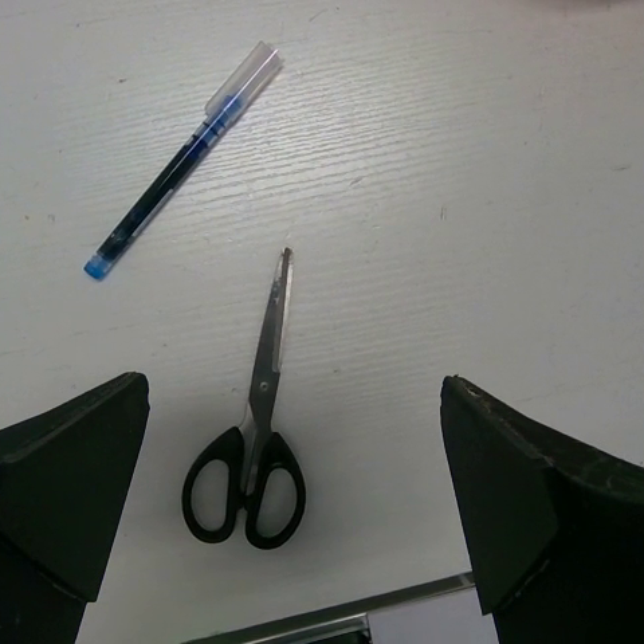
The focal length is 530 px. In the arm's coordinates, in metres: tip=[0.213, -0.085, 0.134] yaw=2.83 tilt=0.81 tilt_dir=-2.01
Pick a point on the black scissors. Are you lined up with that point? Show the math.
Black scissors: at (271, 455)
Where the gripper would land if it went straight down: (270, 340)
Error right in the picture ≈ 0.000 m
Error up in the picture ≈ -0.060 m
Picture right, in the arm's axes = (cos(yaw), sin(yaw)) = (cos(2.83), sin(2.83)) = (-0.952, 0.307)
Picture up, in the arm's axes = (-sin(yaw), cos(yaw)) = (-0.307, -0.952)
Move = error right × picture right + error up × picture up = 0.000 × (-0.952, 0.307) + (-0.060) × (-0.307, -0.952) = (0.018, 0.057) m
New position = tip + move = (0.213, -0.085) + (0.018, 0.057) = (0.231, -0.028) m
Distance to move = √(0.018² + 0.057²) = 0.060 m
Lined up (within 0.02 m)? 0.060 ≥ 0.02, so no
